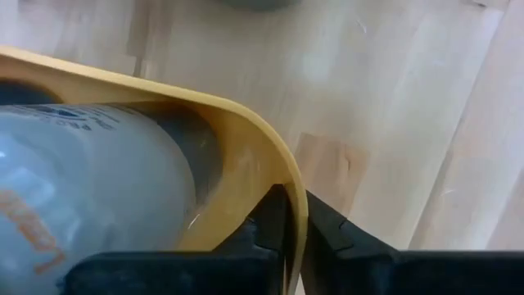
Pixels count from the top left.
> Is the silver-grey can @ column 83, row 197 sitting left or right of the fingertips? Tell me briefly.
The lateral correction needed for the silver-grey can @ column 83, row 197 is to the left.
